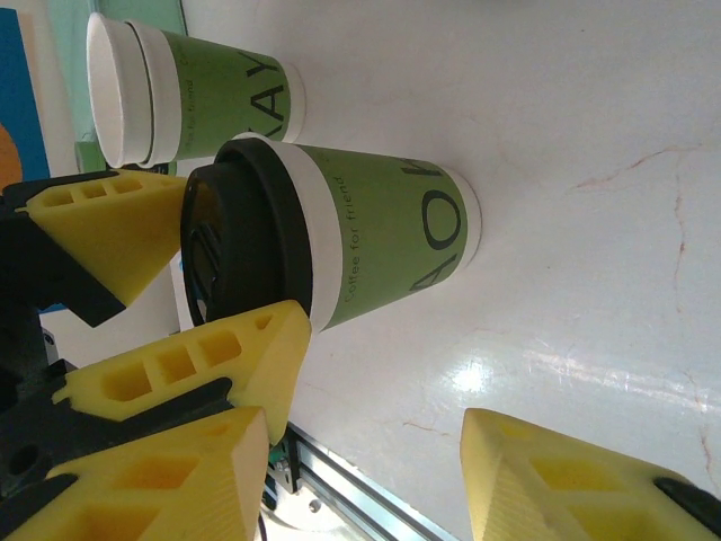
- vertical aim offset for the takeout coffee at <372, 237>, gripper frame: Up: 0.009 m
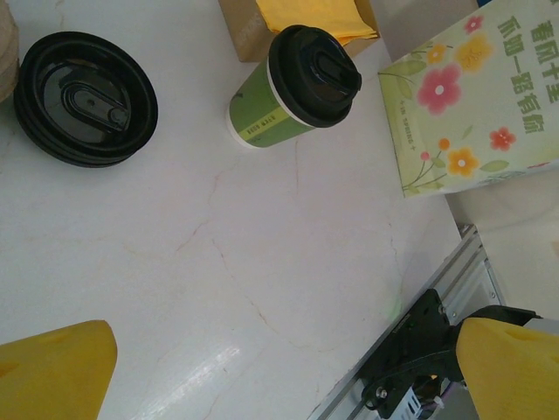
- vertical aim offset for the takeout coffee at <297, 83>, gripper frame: Up: 0.045 m
